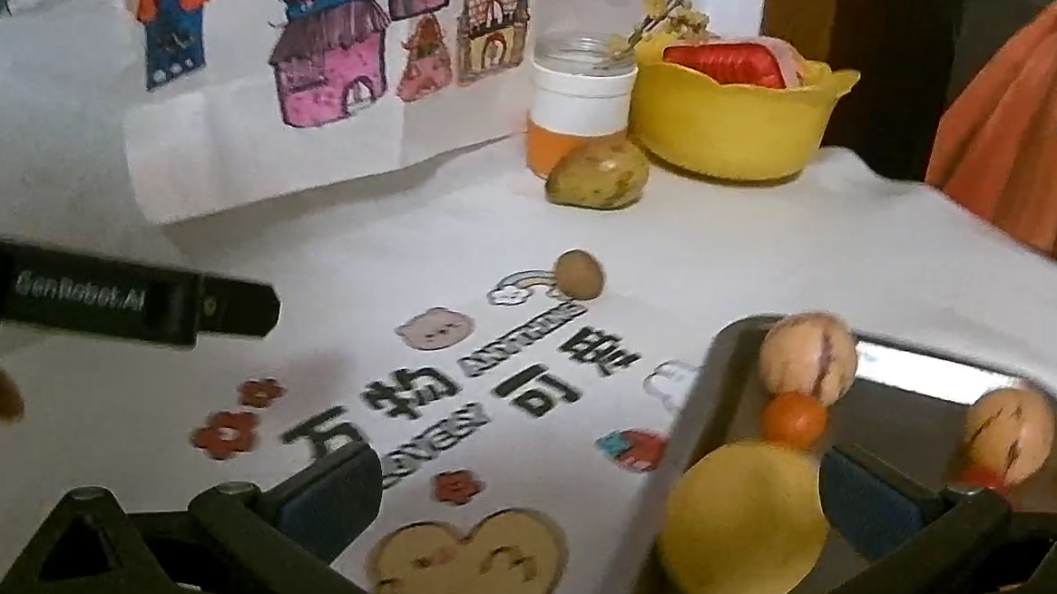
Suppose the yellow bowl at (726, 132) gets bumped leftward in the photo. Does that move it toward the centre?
yes
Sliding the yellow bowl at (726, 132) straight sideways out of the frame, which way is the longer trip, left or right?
left
